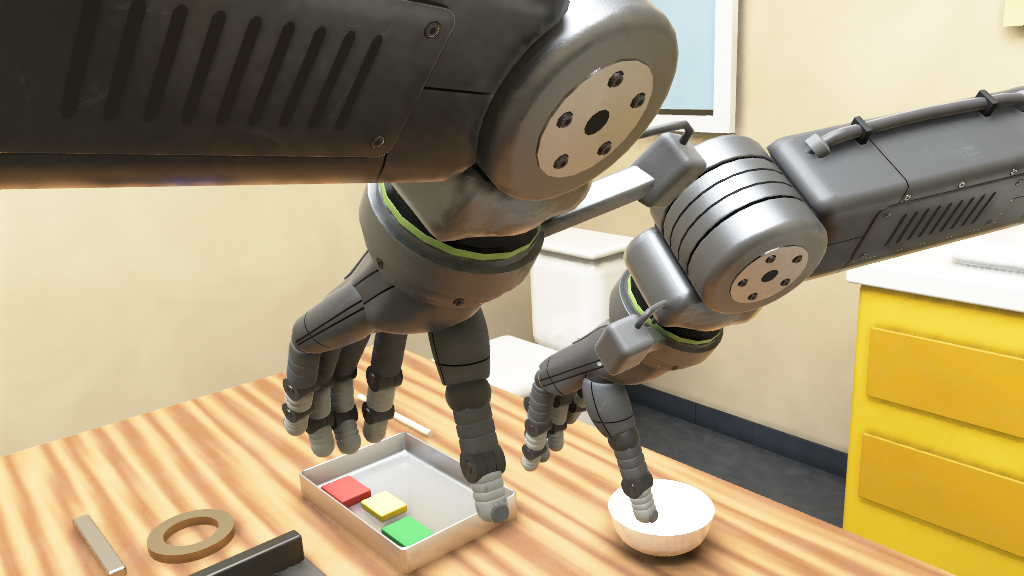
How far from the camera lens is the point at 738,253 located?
0.365m

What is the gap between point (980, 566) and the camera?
1670 millimetres

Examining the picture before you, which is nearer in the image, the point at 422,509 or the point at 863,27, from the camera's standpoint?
the point at 422,509

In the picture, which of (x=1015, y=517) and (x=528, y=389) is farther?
(x=528, y=389)

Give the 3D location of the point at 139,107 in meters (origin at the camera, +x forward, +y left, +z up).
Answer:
(0.144, 0.067, 0.032)

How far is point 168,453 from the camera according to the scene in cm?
105.9

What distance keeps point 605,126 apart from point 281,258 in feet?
8.341

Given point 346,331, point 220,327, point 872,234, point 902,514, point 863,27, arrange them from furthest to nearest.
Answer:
point 220,327 → point 863,27 → point 902,514 → point 872,234 → point 346,331

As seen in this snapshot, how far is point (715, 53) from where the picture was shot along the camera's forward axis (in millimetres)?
2473

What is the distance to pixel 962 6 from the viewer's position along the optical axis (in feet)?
6.500

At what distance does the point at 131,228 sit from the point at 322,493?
1.740 meters

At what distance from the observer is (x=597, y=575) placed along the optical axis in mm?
765

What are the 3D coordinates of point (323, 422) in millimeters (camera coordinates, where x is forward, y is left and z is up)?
(382, 90, -64)

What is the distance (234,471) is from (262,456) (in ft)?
0.146

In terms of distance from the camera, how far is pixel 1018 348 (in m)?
1.525

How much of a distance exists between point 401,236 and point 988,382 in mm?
1639

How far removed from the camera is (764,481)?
250.0 cm

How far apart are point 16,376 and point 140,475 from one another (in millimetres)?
1487

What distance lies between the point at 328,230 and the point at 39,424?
3.390ft

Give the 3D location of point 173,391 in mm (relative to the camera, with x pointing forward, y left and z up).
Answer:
(2487, 1050, -321)

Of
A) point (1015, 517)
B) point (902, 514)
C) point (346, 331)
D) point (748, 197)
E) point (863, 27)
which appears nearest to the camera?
point (346, 331)

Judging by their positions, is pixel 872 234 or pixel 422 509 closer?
pixel 872 234

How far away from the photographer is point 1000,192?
0.416m
